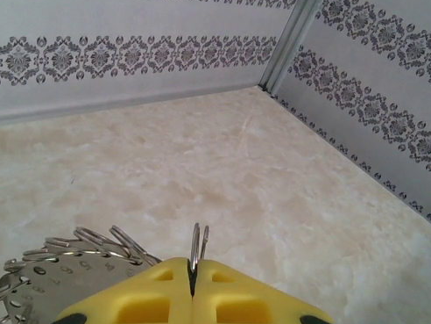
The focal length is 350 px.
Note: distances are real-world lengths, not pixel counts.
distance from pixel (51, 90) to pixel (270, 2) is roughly 46.0 centimetres
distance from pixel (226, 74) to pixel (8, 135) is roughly 46.5 centimetres
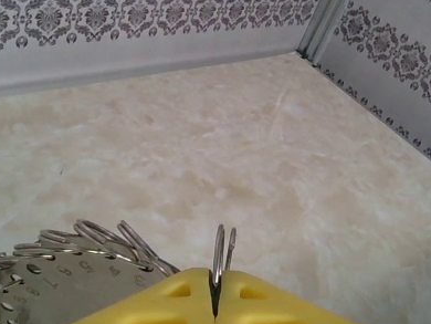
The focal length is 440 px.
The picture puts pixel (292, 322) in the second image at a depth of 7.3 centimetres.
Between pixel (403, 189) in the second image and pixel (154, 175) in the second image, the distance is 33.1 centimetres.
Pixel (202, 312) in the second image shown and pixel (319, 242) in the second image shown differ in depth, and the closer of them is pixel (202, 312) in the second image shown.
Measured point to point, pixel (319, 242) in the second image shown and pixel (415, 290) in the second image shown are 10.7 centimetres apart.
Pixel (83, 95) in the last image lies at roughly 51.3 centimetres from the camera.
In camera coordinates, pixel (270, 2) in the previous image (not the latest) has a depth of 69.5 centimetres.
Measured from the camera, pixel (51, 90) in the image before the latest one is 49.5 centimetres away.
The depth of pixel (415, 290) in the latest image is 44.8 centimetres.
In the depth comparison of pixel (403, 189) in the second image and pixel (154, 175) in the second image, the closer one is pixel (154, 175) in the second image.
